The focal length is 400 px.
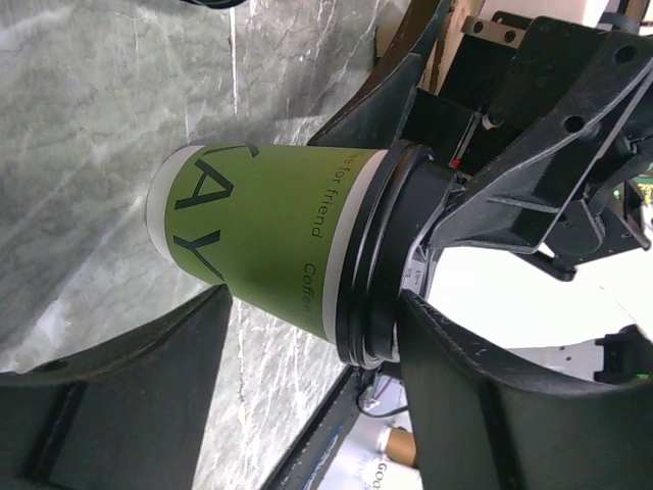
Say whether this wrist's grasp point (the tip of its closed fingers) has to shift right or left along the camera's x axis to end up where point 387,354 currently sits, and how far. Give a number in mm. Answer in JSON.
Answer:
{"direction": "right", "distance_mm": 28}

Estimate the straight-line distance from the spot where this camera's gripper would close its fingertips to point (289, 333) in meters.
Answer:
0.203

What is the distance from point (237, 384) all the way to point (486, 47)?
26.8 cm

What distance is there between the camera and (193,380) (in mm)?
111

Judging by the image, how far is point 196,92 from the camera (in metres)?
0.185

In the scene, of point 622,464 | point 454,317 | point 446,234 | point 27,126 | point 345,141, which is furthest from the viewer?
point 454,317

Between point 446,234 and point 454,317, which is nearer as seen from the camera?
point 446,234

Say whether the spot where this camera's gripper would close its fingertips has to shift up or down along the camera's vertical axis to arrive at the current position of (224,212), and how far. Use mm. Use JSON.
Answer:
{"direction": "up", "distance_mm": 31}

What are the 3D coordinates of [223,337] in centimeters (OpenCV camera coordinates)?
(-3.7, 3.2, 14.4)

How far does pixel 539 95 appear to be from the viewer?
196 millimetres

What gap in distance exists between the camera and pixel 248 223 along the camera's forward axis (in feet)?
0.479

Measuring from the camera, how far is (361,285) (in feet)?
0.417

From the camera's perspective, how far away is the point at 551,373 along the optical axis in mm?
73

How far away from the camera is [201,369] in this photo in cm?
11.8

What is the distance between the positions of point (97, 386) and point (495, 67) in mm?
242

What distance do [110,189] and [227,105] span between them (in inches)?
3.06

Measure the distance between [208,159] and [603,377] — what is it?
48.0 centimetres

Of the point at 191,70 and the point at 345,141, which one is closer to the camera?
the point at 191,70

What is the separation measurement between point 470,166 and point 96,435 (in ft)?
0.748

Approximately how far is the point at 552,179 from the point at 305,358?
279mm

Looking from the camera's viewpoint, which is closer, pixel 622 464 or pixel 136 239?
pixel 622 464

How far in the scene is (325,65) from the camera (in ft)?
0.948

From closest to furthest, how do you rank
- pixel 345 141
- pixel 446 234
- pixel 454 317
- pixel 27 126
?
pixel 27 126 < pixel 446 234 < pixel 345 141 < pixel 454 317

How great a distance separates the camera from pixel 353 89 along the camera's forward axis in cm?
34.3

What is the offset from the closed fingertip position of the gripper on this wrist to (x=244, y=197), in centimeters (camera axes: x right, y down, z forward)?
(-2.4, -3.6, 0.1)

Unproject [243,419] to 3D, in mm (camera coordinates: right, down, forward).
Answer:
(-63, 131, 305)

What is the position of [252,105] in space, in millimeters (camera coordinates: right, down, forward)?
(-41, -80, 225)
